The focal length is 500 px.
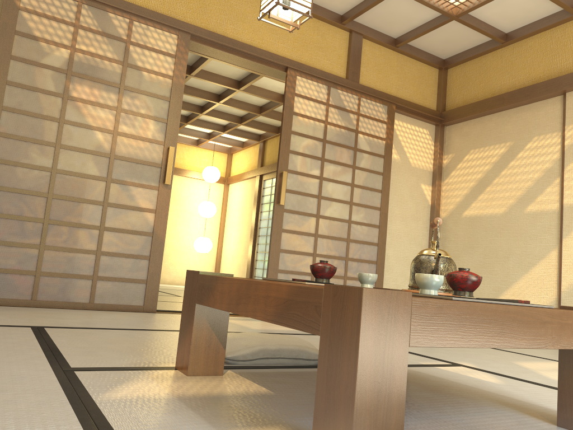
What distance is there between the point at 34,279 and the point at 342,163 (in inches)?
111

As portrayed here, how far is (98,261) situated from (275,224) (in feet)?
4.94

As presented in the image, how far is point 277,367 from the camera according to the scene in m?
1.98

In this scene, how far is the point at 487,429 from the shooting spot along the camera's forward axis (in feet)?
4.41

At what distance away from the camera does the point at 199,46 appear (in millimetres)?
4208

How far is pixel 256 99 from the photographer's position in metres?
7.68

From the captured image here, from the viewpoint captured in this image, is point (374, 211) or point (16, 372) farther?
point (374, 211)

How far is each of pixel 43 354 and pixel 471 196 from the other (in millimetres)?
4472

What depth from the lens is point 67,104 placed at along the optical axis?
3561 mm

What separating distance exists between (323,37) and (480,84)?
5.82ft

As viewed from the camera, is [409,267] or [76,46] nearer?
[76,46]

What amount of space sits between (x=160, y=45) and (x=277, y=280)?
2855 mm

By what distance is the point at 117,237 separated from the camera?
3684mm

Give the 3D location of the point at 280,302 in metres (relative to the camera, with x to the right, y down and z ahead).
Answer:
(-0.02, 0.21, 1.21)

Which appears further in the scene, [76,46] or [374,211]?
[374,211]

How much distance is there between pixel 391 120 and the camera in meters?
5.15

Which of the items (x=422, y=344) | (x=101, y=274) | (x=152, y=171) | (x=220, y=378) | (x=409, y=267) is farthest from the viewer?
(x=409, y=267)

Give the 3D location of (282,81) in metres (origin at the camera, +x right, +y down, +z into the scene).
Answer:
(-0.06, -1.75, 6.52)

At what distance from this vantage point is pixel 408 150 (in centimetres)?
540

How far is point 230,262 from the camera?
33.0 ft

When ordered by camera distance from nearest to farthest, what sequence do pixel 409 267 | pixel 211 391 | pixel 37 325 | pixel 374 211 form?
pixel 211 391
pixel 37 325
pixel 374 211
pixel 409 267

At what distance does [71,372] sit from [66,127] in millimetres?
2454

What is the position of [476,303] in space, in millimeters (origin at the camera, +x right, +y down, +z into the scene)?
(426, 198, 1114)
